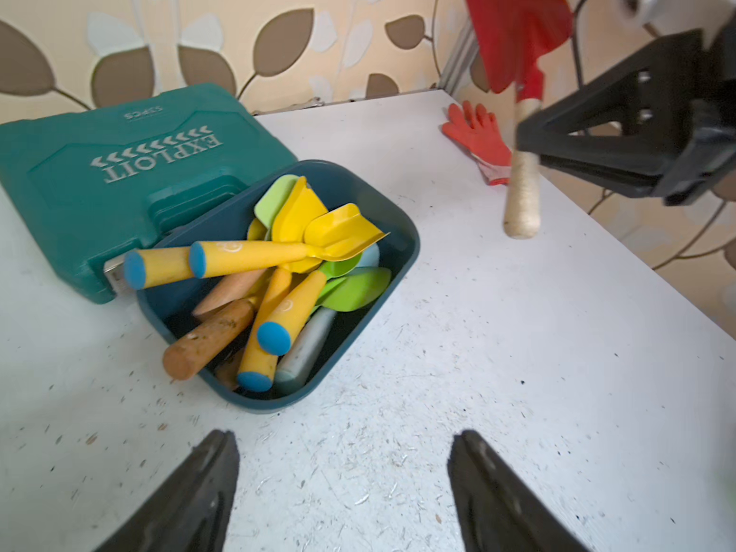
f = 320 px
### how far is the shovel at (519, 31) in front of gripper along the direction its pointing
(Unit: mm)
199

### How far does the storage box at (340, 348) lie from the point of view of this shot? (Unit: mm)
240

### Is the shovel at (519, 31) leftwards compared to the claw? True or false?
False.

### End effector frame, image vertical: up or down toward the shovel at (519, 31)?
up

### Left/right offset of the storage box at (340, 348) with respect to the end effector? (Unit: mm)
3 left

